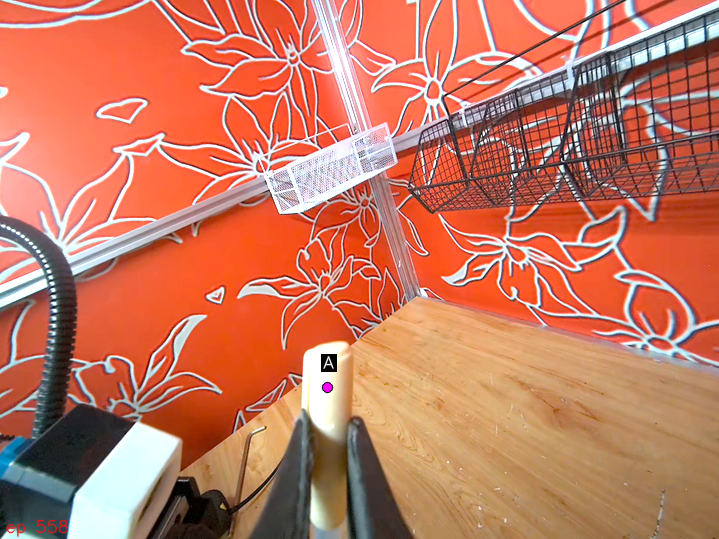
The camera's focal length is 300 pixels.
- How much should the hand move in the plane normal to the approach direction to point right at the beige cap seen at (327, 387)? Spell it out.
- Zero centimetres to the right; two centimetres up
